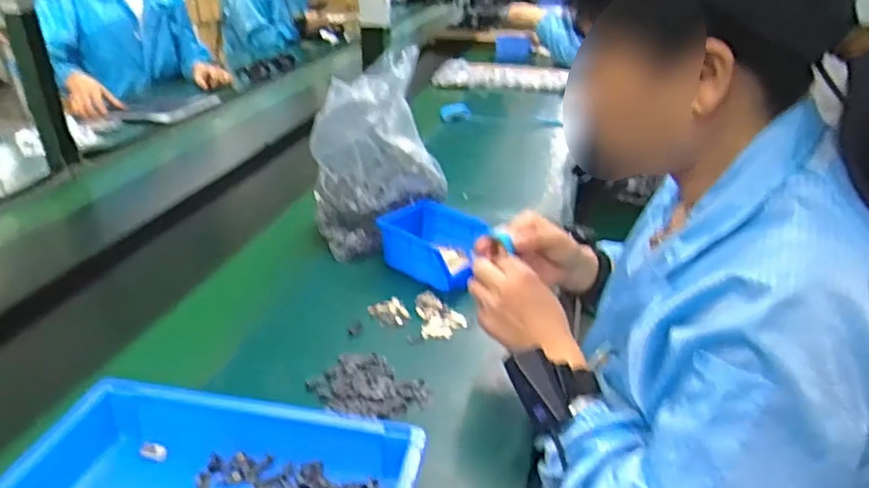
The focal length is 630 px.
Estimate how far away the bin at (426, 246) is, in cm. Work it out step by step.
Endpoints: (376, 220), (473, 259)
Actual size ≈ 15.1 cm
Size in pixels = √((473 - 376)² + (259 - 220)²) = 105 px
Depth = focal length × actual size / size in pixels = 630 × 15.1 / 105 = 90.6 cm
